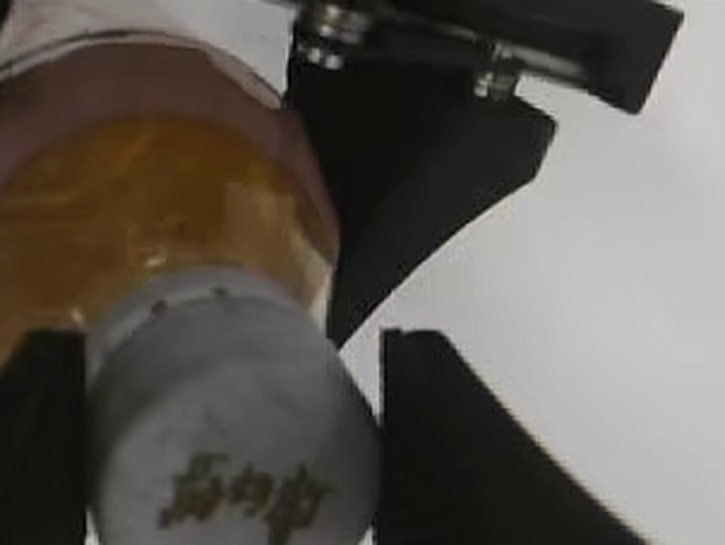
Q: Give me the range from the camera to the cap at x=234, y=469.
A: The camera sees the cap at x=234, y=469 at a depth of 10.9 centimeters.
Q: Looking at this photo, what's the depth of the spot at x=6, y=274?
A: From the look of it, the spot at x=6, y=274 is 14.1 centimeters from the camera.
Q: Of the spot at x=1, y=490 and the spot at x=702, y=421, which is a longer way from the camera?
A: Comparing how far the spot at x=1, y=490 and the spot at x=702, y=421 are from the camera, the farther is the spot at x=702, y=421.
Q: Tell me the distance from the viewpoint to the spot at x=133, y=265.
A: The spot at x=133, y=265 has a depth from the camera of 13.8 centimeters.
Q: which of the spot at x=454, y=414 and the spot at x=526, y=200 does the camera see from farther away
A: Out of the spot at x=454, y=414 and the spot at x=526, y=200, the one further from the camera is the spot at x=526, y=200.
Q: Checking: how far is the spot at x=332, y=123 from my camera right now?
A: The spot at x=332, y=123 appears at a camera distance of 19.3 centimeters.
